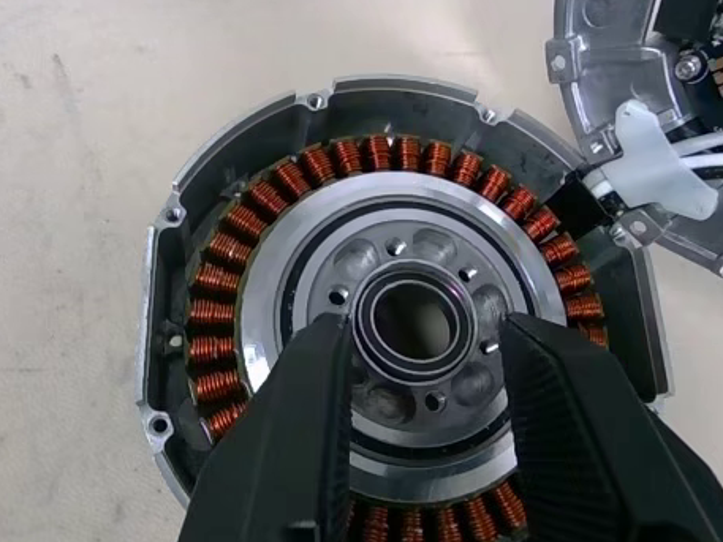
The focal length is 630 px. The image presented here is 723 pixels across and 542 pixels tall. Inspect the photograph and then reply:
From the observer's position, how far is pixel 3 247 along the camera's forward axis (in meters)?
0.12

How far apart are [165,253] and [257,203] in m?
0.02

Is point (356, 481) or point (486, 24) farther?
point (486, 24)

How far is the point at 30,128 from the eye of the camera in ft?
0.43

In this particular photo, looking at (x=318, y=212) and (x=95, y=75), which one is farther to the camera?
(x=95, y=75)

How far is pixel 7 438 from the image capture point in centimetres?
11.3

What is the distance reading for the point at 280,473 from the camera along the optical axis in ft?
0.20

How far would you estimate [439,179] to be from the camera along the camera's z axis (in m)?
0.12

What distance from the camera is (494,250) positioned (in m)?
0.12

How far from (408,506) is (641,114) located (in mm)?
77

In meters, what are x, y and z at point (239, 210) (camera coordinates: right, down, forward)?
(-0.021, -0.011, 0.112)

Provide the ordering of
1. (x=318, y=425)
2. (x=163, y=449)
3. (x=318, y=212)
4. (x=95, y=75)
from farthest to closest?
(x=95, y=75), (x=318, y=212), (x=163, y=449), (x=318, y=425)

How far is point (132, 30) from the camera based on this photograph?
14.5cm

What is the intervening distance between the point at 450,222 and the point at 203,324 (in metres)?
0.05

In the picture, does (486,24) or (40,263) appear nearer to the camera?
(40,263)

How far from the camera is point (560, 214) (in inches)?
5.02

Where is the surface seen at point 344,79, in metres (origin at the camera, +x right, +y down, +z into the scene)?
(-0.003, -0.035, 0.117)

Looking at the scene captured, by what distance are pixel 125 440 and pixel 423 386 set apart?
56mm

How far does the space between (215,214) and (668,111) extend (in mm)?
80

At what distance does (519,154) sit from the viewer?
0.416 ft

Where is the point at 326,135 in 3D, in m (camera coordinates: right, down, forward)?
(-0.007, -0.026, 0.122)

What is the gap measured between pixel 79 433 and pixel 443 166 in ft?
0.28

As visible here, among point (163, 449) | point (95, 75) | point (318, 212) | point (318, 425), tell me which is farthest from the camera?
point (95, 75)
